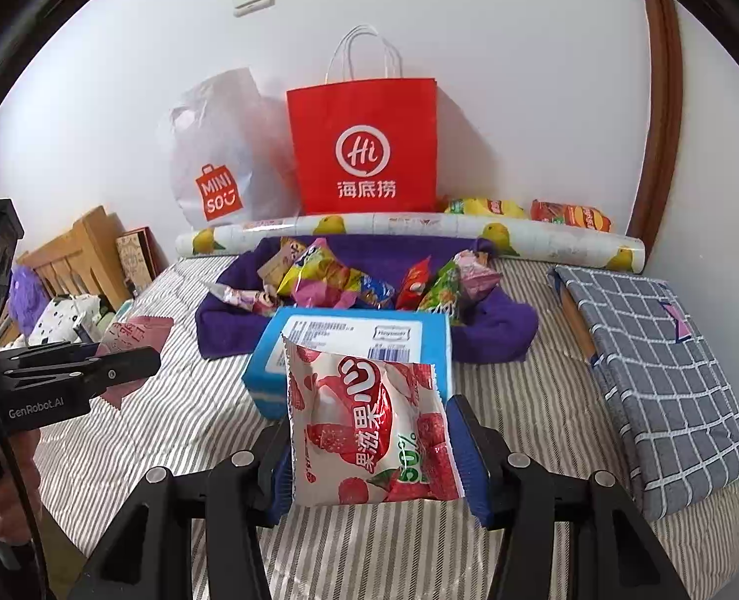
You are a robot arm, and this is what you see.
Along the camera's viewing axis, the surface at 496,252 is 16.9 inches out.
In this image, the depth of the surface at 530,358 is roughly 11.0 inches.
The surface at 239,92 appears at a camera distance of 15.1 inches.
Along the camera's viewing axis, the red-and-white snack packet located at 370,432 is 3.7 inches out.
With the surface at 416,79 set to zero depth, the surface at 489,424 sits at -5.1 inches.
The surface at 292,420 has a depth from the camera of 3.5 inches.
